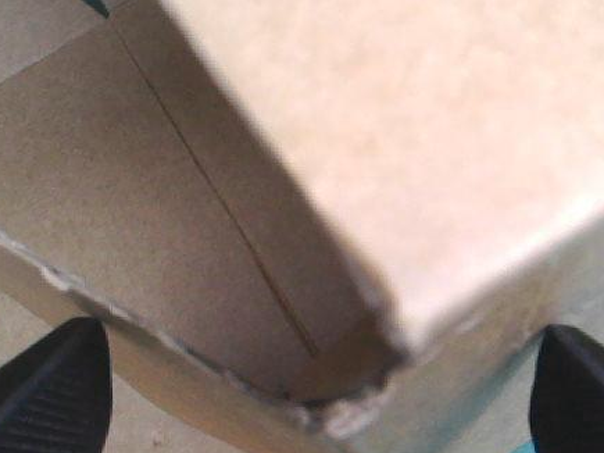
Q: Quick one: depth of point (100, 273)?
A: 26 centimeters.
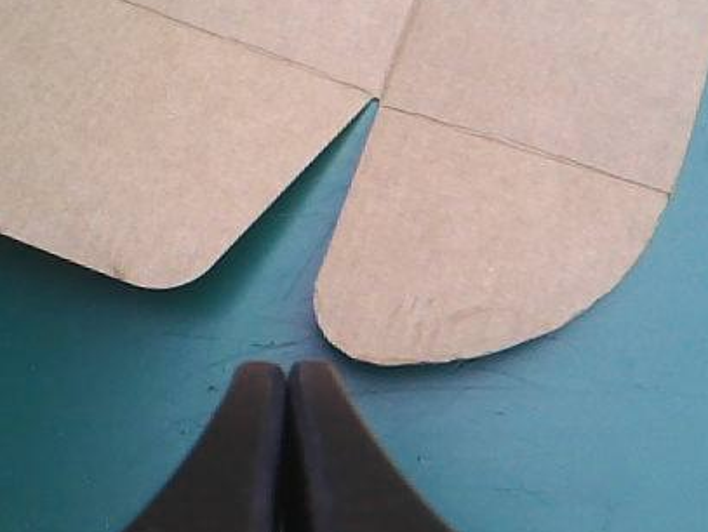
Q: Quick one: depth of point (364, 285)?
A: 26 centimeters.
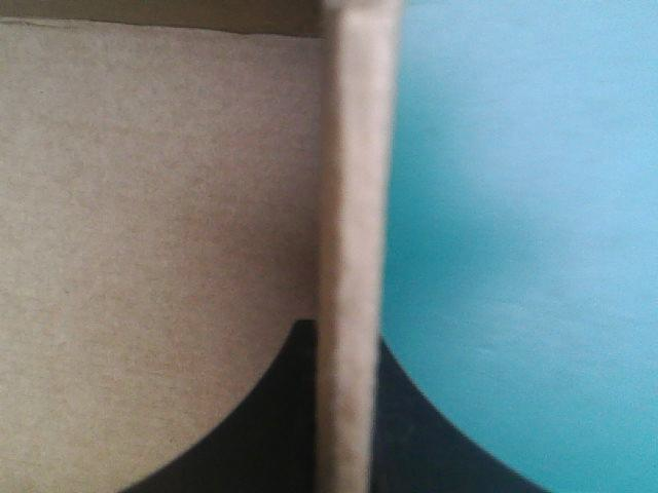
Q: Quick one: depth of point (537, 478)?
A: 17 centimeters.
